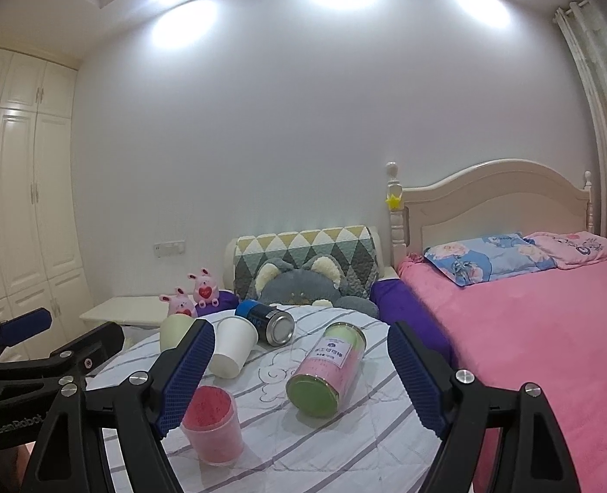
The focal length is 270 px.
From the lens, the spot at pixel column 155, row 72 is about 126.8cm away.
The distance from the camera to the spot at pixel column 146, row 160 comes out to 138.3cm.
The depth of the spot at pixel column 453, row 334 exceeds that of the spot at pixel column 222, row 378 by 28.6cm.
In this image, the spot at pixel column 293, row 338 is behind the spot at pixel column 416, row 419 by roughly 23.4cm.
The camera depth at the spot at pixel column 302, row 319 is 53.1cm.
